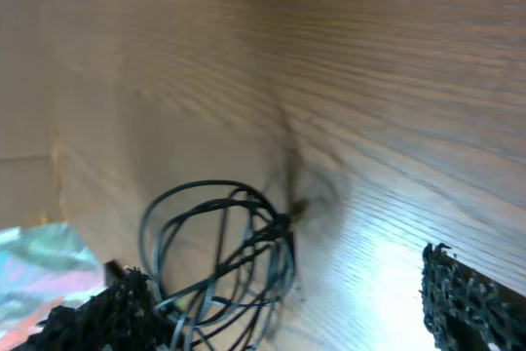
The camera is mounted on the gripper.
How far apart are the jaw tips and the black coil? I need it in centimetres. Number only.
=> 23.8
